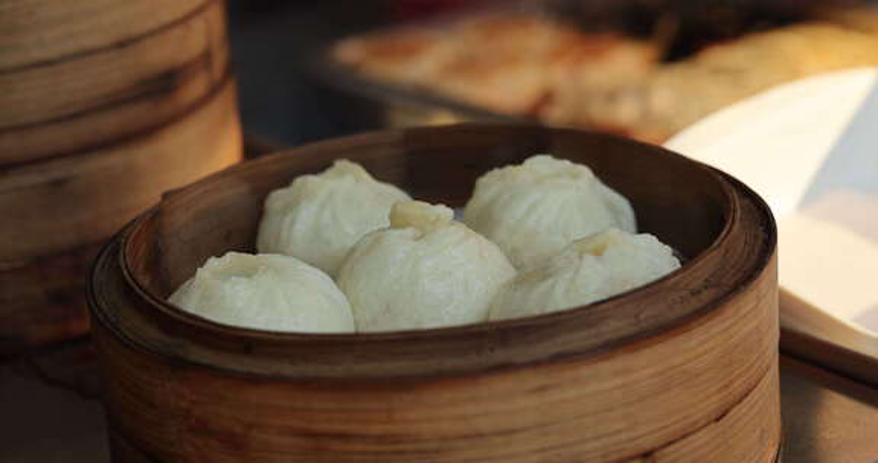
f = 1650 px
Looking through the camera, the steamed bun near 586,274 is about 52.7 centimeters away.
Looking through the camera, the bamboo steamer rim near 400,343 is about 47.3 centimeters away.
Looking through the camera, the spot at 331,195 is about 61.3 centimeters away.
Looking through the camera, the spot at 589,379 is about 47.5 centimeters away.
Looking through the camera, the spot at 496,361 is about 47.1 centimeters away.
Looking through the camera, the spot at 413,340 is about 47.3 centimeters away.
